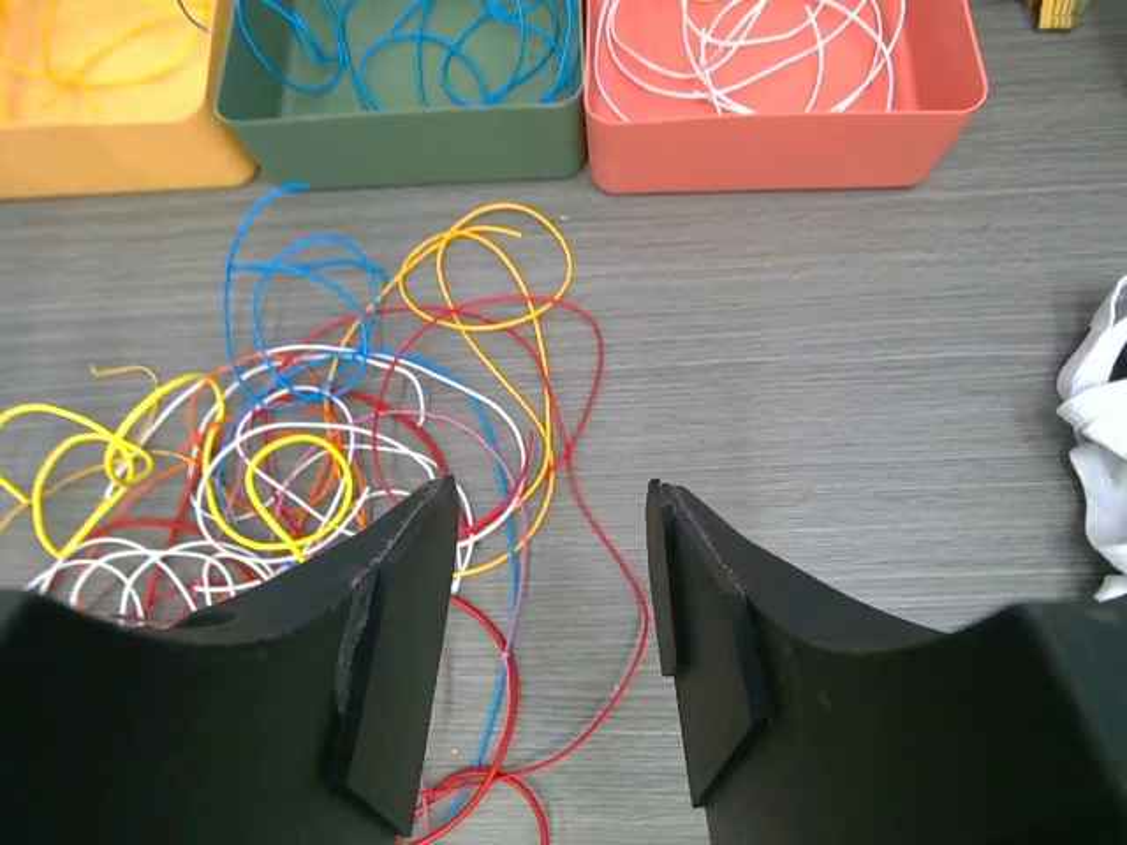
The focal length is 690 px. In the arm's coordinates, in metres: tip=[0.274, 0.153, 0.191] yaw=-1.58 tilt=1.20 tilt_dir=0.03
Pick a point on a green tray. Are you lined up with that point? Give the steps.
Green tray: at (314, 139)
Spot straight below the gripper: (599, 583)
Offset right in the image ≈ -0.136 m
Offset up in the image ≈ 0.209 m
Image right, in the arm's axes = (cos(yaw), sin(yaw)) = (cos(-1.58), sin(-1.58)) = (-0.009, -1.000)
Image up, in the arm's axes = (-sin(yaw), cos(yaw)) = (1.000, -0.009)
Move = offset right × image right + offset up × image up = -0.136 × (-0.009, -1.000) + 0.209 × (1.000, -0.009) = (0.210, 0.134) m
Target = tip + move = (0.274, 0.153) + (0.210, 0.134) = (0.484, 0.287) m
Length of the move = √(0.210² + 0.134²) = 0.249 m
Lined up (within 0.02 m)? 0.249 ≥ 0.02, so no
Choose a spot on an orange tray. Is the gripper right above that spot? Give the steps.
Orange tray: at (675, 148)
Spot straight below the gripper: (599, 583)
Offset right in the image ≈ 0.041 m
Offset up in the image ≈ 0.200 m
Image right, in the arm's axes = (cos(yaw), sin(yaw)) = (cos(-1.58), sin(-1.58)) = (-0.009, -1.000)
Image up, in the arm's axes = (-sin(yaw), cos(yaw)) = (1.000, -0.009)
Move = offset right × image right + offset up × image up = 0.041 × (-0.009, -1.000) + 0.200 × (1.000, -0.009) = (0.200, -0.043) m
Target = tip + move = (0.274, 0.153) + (0.200, -0.043) = (0.474, 0.110) m
Length of the move = √(0.200² + (-0.043)²) = 0.205 m
Lined up (within 0.02 m)? 0.205 ≥ 0.02, so no
